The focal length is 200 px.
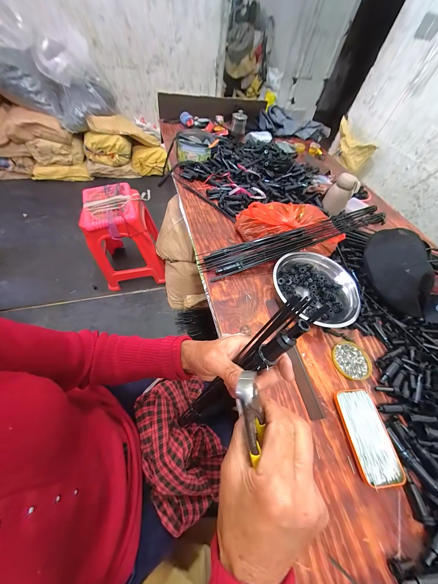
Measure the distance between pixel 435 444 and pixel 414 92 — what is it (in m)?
2.16

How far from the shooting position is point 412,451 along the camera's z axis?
14.29 inches

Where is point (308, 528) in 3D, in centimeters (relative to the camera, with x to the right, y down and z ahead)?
(6.4, 16.7, 13.9)

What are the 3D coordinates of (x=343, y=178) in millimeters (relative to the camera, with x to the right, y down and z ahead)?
(430, -392, 682)

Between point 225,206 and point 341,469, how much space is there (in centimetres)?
74.7

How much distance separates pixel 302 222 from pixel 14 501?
71.0cm

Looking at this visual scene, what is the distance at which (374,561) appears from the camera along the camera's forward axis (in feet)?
0.96

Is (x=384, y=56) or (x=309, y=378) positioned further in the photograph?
(x=384, y=56)

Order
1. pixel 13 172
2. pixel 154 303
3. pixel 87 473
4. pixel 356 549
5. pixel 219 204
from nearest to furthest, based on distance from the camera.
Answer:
pixel 87 473 < pixel 356 549 < pixel 219 204 < pixel 154 303 < pixel 13 172

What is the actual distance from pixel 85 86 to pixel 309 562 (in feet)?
8.85

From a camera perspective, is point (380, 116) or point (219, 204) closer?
point (219, 204)

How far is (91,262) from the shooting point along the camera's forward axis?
1.46m

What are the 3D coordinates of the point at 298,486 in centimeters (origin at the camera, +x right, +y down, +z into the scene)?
(5.9, 14.4, 14.5)

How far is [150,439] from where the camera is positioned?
1.287ft

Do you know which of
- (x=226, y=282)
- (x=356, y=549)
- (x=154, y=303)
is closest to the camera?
(x=356, y=549)

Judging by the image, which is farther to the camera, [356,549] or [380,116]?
[380,116]

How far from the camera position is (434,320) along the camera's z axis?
482 mm

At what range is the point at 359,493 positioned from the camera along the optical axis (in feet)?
1.09

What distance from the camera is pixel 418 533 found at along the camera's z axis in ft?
1.04

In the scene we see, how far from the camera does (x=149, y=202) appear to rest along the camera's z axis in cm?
189.4

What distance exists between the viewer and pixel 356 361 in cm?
45.5

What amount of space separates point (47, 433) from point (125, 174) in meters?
2.48

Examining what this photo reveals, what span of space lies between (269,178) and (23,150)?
222.1cm
